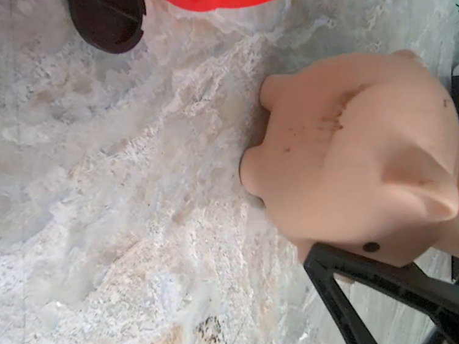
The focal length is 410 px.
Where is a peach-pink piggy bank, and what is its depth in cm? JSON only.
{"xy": [349, 172], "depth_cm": 20.3}
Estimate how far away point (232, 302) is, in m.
0.246
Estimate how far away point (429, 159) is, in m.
0.198
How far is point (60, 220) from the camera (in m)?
0.169
